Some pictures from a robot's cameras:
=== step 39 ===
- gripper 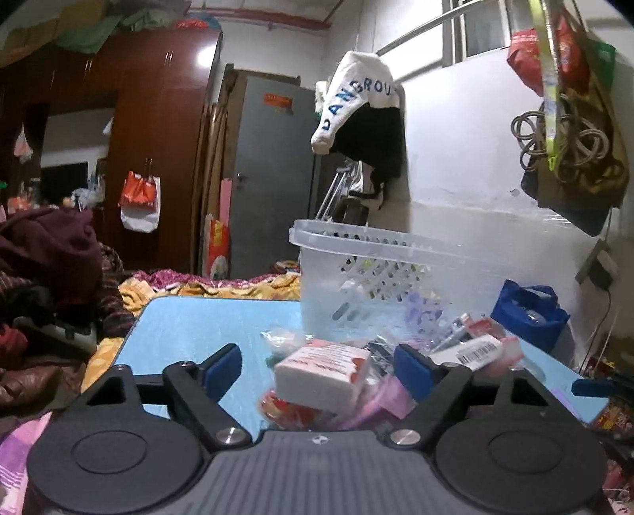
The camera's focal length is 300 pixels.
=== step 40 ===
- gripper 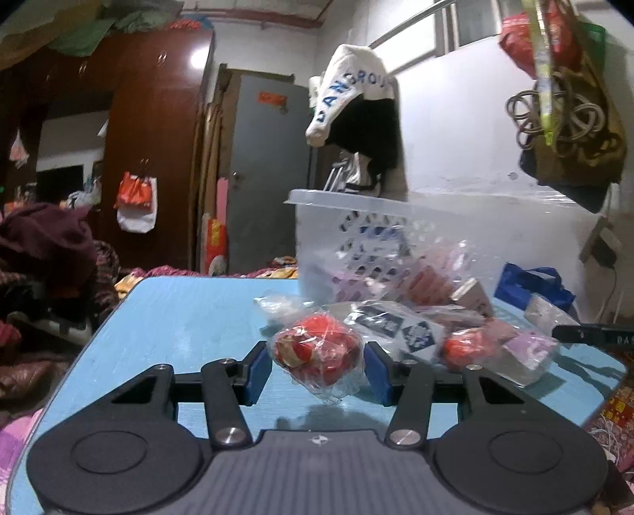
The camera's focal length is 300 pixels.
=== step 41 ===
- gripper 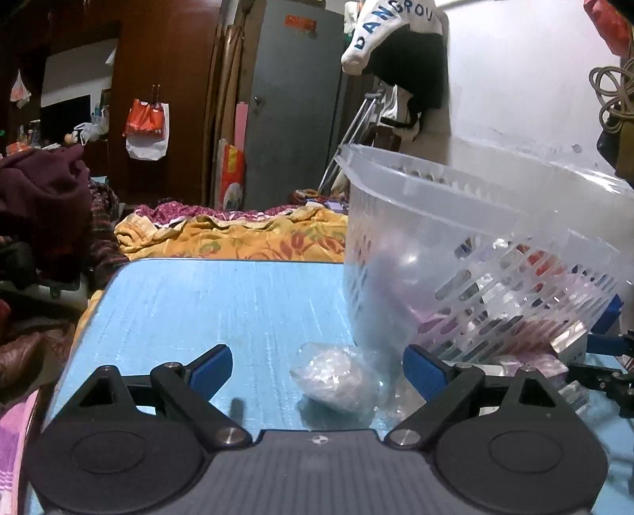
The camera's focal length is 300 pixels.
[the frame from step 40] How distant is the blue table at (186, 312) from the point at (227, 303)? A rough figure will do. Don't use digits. five centimetres
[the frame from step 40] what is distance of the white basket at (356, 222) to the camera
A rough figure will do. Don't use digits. twenty-seven centimetres
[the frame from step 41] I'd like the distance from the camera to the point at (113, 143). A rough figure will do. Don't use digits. one hundred sixty-four centimetres
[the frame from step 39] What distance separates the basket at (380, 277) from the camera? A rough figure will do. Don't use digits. thirty centimetres
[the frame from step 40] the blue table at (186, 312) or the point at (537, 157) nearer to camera the blue table at (186, 312)
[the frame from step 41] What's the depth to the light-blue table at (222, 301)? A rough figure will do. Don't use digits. twenty-three centimetres
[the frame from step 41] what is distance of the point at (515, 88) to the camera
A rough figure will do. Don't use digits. sixty-seven centimetres
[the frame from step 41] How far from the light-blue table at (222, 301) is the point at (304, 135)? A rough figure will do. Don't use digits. two hundred forty-nine centimetres
